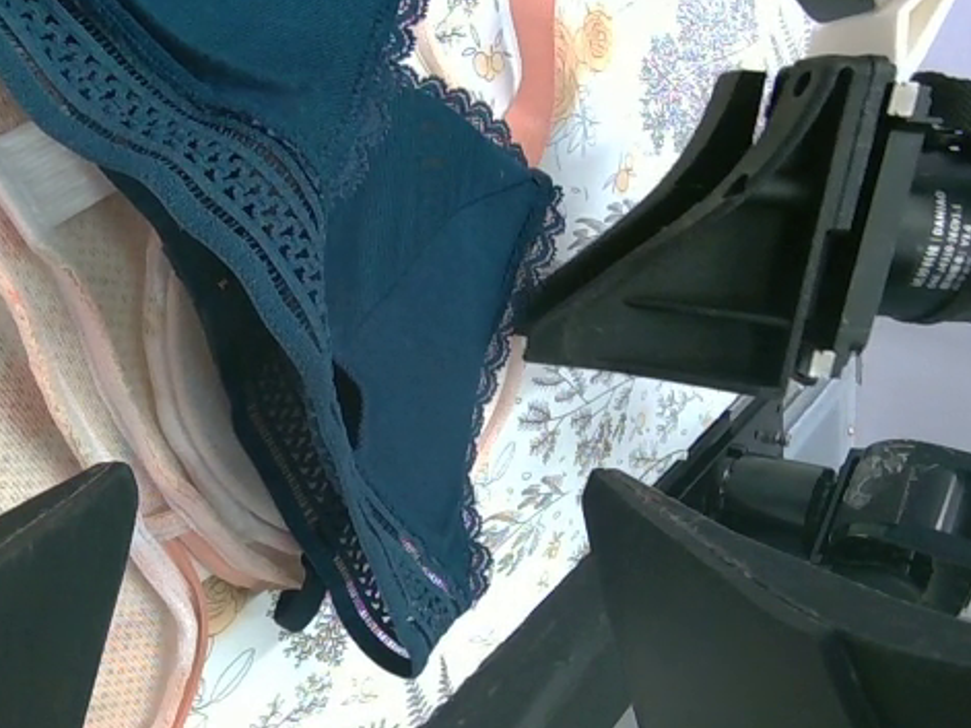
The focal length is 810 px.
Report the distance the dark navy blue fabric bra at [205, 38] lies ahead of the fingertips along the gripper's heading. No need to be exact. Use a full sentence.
The approach-axis offset between the TCP and the dark navy blue fabric bra at [205, 38] is 3 in.
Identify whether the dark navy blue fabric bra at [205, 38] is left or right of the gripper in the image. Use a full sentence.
The side of the gripper that the dark navy blue fabric bra at [205, 38] is on is the left.
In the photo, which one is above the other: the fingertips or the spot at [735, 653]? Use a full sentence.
The fingertips appear above the spot at [735, 653] in the photo.
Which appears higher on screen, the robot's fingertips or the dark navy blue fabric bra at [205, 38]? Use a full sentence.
In the picture, the dark navy blue fabric bra at [205, 38] appears higher than the robot's fingertips.
